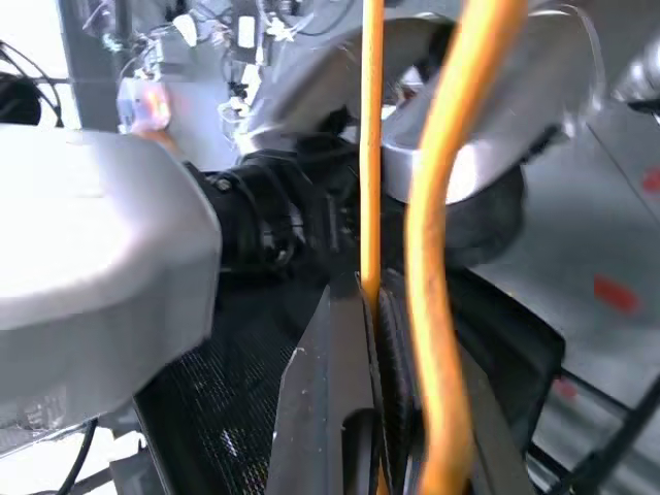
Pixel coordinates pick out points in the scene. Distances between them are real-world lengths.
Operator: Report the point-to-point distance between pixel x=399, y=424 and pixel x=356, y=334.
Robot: I'd say 0.6 in.
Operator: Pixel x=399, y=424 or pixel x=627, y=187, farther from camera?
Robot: Pixel x=627, y=187 is the more distant one.
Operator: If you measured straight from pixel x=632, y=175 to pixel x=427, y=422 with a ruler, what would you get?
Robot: About 34.1 in, straight-line.
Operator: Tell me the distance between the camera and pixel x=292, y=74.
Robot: It's about 17.5 in away.
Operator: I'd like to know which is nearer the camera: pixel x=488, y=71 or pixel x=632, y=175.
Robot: I'd say pixel x=488, y=71.
